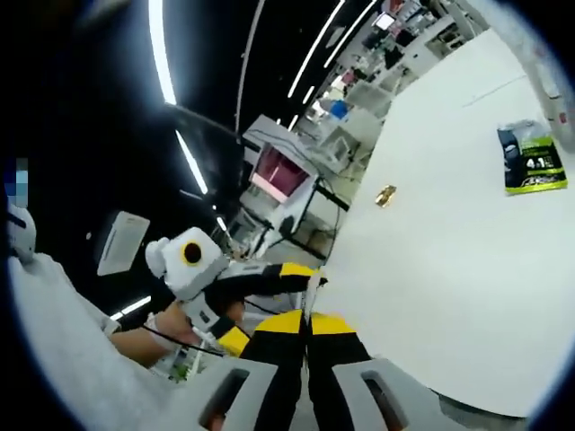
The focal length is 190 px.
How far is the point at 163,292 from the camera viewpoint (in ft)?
12.134

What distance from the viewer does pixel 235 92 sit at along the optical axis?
2.768 metres

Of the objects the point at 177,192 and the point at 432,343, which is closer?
the point at 432,343

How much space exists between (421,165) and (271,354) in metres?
0.462

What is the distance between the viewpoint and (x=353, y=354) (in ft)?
0.198

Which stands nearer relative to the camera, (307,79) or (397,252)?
(397,252)

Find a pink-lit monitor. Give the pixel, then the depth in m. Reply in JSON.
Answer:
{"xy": [277, 171], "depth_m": 0.774}

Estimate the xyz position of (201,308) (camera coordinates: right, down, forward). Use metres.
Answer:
(-0.101, 0.086, 0.163)

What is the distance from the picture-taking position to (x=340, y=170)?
10.043 feet

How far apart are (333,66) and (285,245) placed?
5590 millimetres

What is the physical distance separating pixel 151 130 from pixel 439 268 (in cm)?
271.5

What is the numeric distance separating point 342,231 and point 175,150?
2.909m

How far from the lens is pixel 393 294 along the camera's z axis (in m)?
0.266

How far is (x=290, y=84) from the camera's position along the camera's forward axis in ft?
13.902

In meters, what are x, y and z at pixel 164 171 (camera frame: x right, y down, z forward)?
(-2.100, -0.841, 2.317)

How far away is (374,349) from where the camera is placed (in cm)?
22.6

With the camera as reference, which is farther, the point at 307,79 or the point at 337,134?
the point at 307,79

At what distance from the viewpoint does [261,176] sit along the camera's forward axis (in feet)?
2.839
